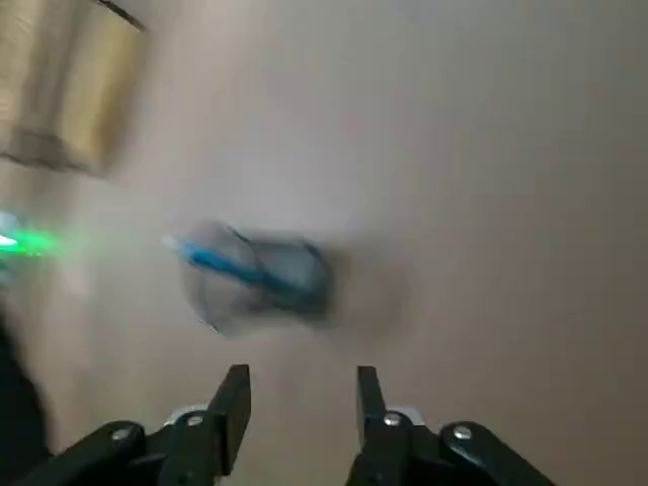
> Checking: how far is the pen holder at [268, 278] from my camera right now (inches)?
14.8 inches
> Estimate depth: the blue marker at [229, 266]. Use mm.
362 millimeters
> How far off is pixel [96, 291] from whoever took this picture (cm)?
71.9 centimeters
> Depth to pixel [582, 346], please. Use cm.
24.7 centimeters
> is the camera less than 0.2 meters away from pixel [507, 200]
no
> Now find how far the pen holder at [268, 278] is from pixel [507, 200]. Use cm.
21.9 centimeters
